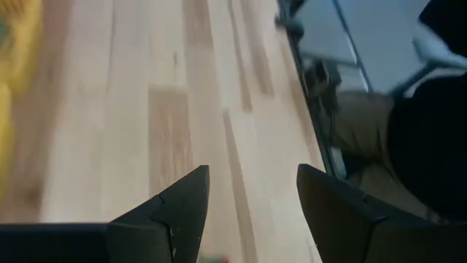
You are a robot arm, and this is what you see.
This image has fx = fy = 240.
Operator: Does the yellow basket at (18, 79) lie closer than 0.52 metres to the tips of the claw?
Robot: yes
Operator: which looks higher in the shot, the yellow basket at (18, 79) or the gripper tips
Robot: the yellow basket at (18, 79)
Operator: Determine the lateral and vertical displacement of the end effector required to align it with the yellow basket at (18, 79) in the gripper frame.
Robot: left 0.188 metres and up 0.031 metres
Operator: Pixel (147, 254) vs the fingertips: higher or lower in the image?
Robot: lower
